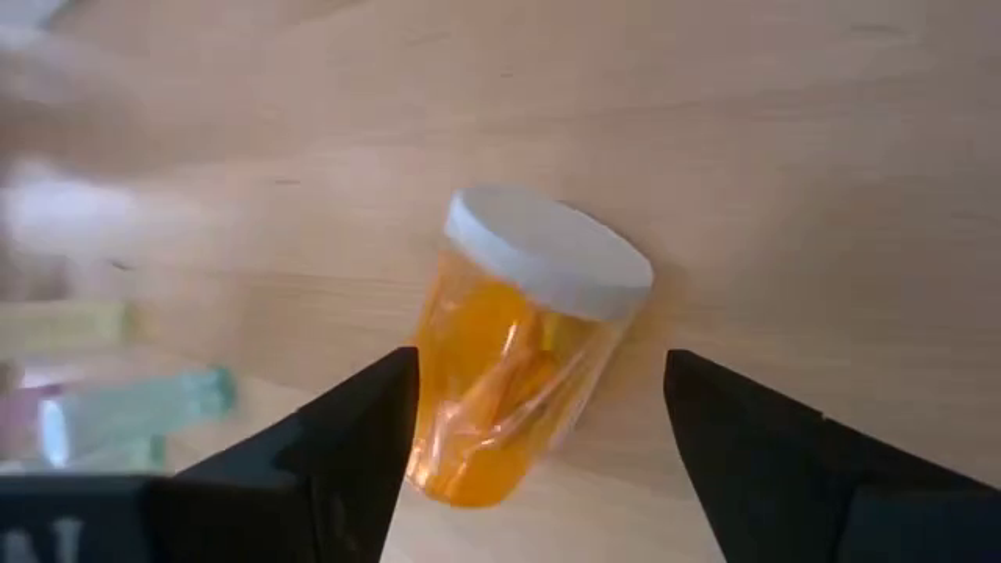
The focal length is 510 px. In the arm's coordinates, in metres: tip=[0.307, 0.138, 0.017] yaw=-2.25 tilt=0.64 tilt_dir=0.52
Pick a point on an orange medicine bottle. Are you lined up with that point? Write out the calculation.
Orange medicine bottle: at (524, 368)
Spot straight below the gripper: (554, 364)
Offset right in the picture ≈ -0.005 m
Offset up in the picture ≈ 0.000 m
Picture right, in the arm's axes = (cos(yaw), sin(yaw)) = (cos(-2.25), sin(-2.25)) = (-0.628, -0.778)
Picture up, in the arm's axes = (-sin(yaw), cos(yaw)) = (0.778, -0.628)
Move = offset right × picture right + offset up × picture up = -0.005 × (-0.628, -0.778) + 0.000 × (0.778, -0.628) = (0.003, 0.004) m
New position = tip + move = (0.307, 0.138) + (0.003, 0.004) = (0.310, 0.142) m
Distance to move = √(0.003² + 0.004²) = 0.005 m
Lined up (within 0.02 m)? 0.005 < 0.02, so yes
